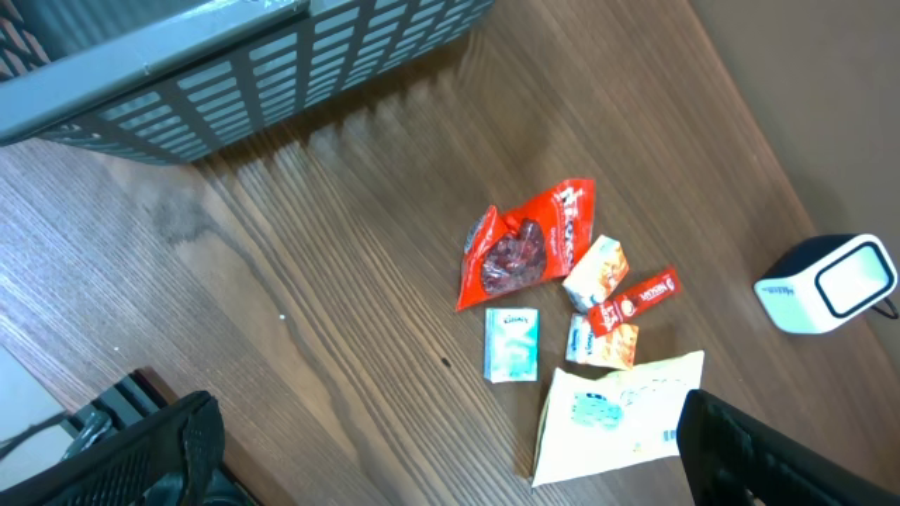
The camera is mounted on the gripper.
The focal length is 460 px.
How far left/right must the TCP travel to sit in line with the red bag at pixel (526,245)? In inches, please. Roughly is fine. Approximately 3 in to the right.
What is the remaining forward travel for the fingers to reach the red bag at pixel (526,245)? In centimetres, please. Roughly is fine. 33 cm from the fingertips.
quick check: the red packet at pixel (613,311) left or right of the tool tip Right for the red packet at pixel (613,311).
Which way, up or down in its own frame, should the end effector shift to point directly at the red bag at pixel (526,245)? In the gripper's own frame, pointing straight at the red bag at pixel (526,245) requires the gripper to move down.
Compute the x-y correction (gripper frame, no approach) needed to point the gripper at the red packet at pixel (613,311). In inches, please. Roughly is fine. The gripper should go 7 in to the right and 8 in down.
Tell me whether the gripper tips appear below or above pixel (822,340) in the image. In the image, the gripper tips are below pixel (822,340).
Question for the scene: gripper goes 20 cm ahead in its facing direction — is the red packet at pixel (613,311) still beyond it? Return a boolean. true
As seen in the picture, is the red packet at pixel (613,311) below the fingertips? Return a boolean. False.
